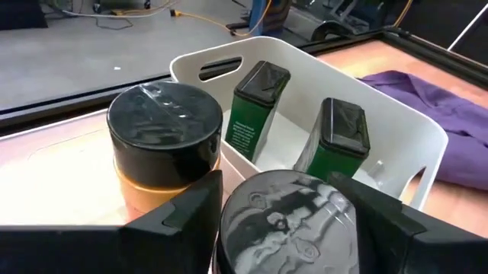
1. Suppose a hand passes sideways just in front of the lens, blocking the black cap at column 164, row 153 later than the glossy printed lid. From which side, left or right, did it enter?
right
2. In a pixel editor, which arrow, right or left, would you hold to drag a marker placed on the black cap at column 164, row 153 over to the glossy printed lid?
right
